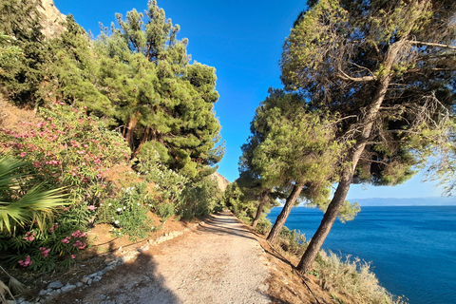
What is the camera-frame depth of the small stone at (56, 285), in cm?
230.2
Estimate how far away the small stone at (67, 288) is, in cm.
234.2
